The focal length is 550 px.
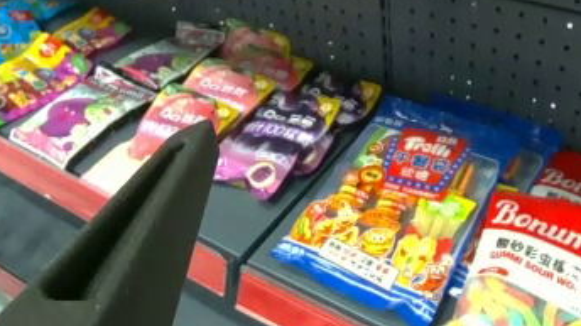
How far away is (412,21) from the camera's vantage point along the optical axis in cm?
62.3

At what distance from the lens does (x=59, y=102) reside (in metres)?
0.769

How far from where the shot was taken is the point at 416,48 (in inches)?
25.38

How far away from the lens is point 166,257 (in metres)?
0.102

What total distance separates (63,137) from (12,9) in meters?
0.380

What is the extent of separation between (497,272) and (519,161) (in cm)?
16.6

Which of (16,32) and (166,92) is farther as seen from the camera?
(16,32)

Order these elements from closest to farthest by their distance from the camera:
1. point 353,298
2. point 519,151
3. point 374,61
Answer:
point 353,298 < point 519,151 < point 374,61

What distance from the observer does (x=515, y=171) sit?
0.553 meters

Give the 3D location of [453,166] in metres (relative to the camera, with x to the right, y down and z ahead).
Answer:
(0.167, 0.004, 0.546)

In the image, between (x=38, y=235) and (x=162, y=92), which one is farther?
(x=38, y=235)

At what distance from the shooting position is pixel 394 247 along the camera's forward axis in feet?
1.599

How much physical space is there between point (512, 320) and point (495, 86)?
28.8cm

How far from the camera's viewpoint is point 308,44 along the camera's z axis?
2.489 ft

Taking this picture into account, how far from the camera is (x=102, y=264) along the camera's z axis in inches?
3.61

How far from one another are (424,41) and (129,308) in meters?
0.597

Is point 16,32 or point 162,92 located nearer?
point 162,92

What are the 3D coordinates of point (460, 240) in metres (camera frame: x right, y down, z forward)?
(0.155, 0.072, 0.485)

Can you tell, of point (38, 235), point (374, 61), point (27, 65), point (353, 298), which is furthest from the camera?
point (38, 235)

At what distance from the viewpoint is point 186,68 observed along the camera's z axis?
32.06 inches

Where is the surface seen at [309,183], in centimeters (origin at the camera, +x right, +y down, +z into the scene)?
(2.4, 2.3, 61.7)

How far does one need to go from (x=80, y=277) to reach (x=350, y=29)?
2.105 ft

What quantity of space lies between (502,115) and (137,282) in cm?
59.7
